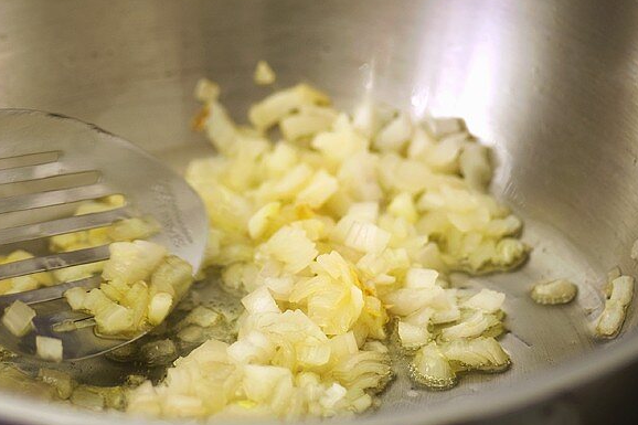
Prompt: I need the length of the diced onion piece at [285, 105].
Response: It's 0.9 in long.

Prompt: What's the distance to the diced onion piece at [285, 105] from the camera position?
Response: Depth: 23.3 in.

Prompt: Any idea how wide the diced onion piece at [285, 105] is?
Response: Looks like 0.3 in.

